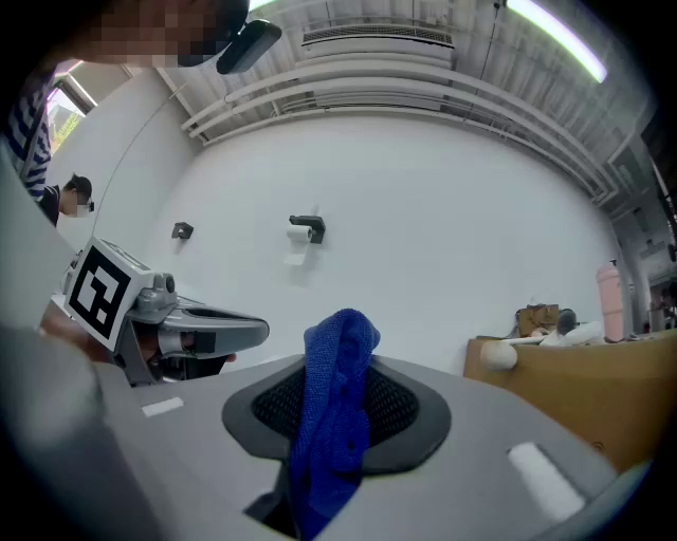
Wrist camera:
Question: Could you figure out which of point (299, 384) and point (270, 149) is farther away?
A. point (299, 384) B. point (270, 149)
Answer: B

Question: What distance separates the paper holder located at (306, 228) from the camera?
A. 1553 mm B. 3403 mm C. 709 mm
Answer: C

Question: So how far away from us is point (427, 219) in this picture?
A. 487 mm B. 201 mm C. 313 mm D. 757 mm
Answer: D

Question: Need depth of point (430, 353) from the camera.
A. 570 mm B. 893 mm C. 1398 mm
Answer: A

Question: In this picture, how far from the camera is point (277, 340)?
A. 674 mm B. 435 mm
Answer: A

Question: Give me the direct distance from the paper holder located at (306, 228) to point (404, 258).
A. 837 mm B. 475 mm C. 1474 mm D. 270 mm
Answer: B

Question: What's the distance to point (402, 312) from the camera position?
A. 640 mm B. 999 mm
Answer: A

